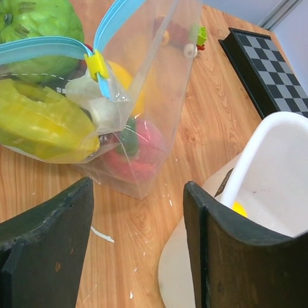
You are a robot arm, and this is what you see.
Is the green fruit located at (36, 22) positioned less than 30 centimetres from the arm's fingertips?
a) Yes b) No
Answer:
a
